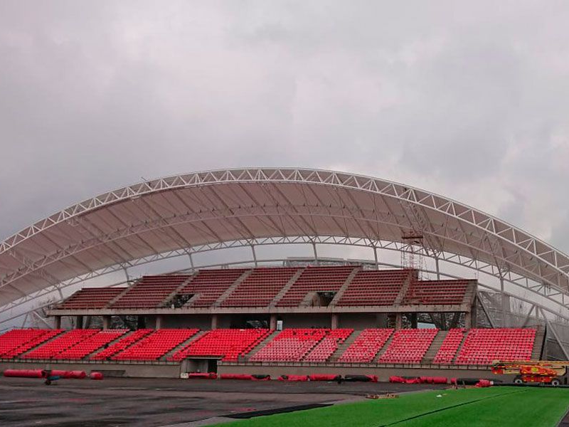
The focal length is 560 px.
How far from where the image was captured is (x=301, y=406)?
17.6 metres

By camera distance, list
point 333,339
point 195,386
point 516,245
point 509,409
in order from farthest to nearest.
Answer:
point 333,339 > point 516,245 > point 195,386 > point 509,409

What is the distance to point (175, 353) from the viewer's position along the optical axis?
50.6 meters

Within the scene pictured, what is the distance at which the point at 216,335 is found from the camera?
53868 mm

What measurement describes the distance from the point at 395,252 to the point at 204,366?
22339 mm

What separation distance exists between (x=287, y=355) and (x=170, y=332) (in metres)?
14.8

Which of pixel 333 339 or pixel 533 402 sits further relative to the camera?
pixel 333 339

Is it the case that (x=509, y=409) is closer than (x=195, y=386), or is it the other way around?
(x=509, y=409)

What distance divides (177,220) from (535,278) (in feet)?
109

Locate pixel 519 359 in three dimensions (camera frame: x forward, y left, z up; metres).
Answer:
(40.76, -17.20, -10.65)

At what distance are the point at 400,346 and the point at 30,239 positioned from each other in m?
37.2

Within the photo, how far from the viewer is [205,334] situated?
54461 mm

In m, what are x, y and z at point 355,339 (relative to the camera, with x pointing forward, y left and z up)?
(48.55, -6.13, -10.92)

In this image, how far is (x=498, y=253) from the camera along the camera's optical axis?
47088 mm

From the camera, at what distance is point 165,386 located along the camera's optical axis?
33.1 m

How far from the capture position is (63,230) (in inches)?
2232

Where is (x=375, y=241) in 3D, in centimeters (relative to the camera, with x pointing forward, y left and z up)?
(5685, -927, -285)

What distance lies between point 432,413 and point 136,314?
48.1m

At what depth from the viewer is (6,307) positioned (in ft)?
216

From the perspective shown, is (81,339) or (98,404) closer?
(98,404)

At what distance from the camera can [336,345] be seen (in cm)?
4775

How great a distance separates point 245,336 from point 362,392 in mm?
27788

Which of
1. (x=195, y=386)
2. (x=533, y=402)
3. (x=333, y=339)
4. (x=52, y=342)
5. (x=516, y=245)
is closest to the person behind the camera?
(x=533, y=402)
